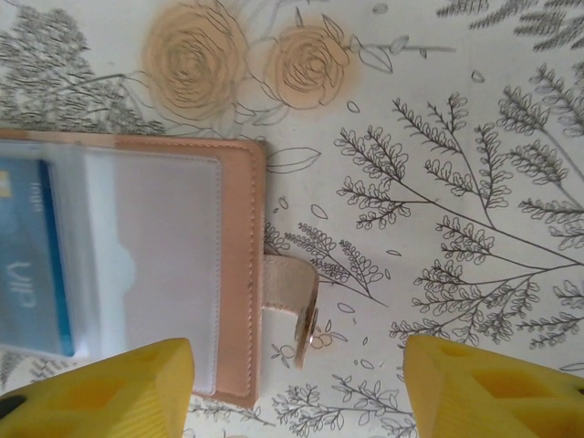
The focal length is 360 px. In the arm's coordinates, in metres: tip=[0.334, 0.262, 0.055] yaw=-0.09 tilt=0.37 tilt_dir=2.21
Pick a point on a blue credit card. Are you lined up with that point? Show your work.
Blue credit card: at (35, 323)
Going straight down, the gripper lands at: (324, 297)
Gap right in the picture ≈ -0.128 m
Gap up in the picture ≈ -0.019 m
Picture right, in the arm's axes = (cos(yaw), sin(yaw)) = (cos(-0.09), sin(-0.09)) = (0.996, -0.090)
Picture up, in the arm's axes = (-sin(yaw), cos(yaw)) = (0.090, 0.996)
Move = gap right · picture right + gap up · picture up = -0.128 · (0.996, -0.090) + (-0.019) · (0.090, 0.996) = (-0.129, -0.007) m
Goal = tip + move = (0.334, 0.262) + (-0.129, -0.007) = (0.205, 0.255) m
Length of the move = √((-0.129)² + (-0.007)²) = 0.129 m
Lined up (within 0.02 m)? 0.129 ≥ 0.02, so no
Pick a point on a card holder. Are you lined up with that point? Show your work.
Card holder: at (161, 214)
Going straight down, the gripper lands at: (324, 297)
Gap right in the picture ≈ -0.066 m
Gap up in the picture ≈ 0.030 m
Picture right, in the arm's axes = (cos(yaw), sin(yaw)) = (cos(-0.09), sin(-0.09)) = (0.996, -0.090)
Picture up, in the arm's axes = (-sin(yaw), cos(yaw)) = (0.090, 0.996)
Move = gap right · picture right + gap up · picture up = -0.066 · (0.996, -0.090) + 0.030 · (0.090, 0.996) = (-0.063, 0.036) m
Goal = tip + move = (0.334, 0.262) + (-0.063, 0.036) = (0.271, 0.298) m
Length of the move = √((-0.063)² + 0.036²) = 0.073 m
Lined up (within 0.02 m)? 0.073 ≥ 0.02, so no
